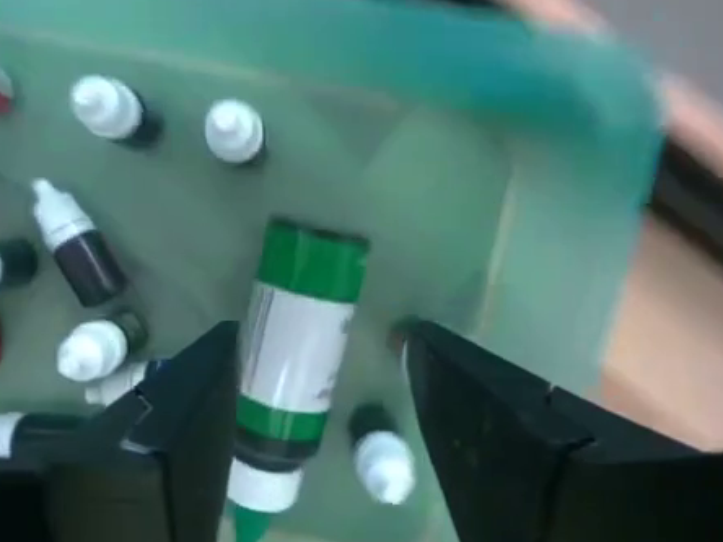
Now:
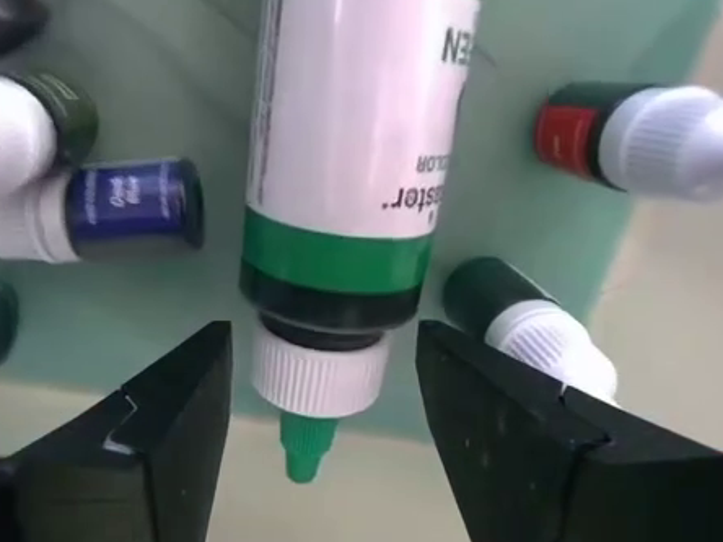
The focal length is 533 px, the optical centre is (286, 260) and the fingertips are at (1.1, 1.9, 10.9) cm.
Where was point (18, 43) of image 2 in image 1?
[112, 296]
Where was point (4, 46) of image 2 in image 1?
[105, 298]
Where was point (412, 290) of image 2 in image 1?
[317, 439]
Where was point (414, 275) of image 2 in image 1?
[318, 432]
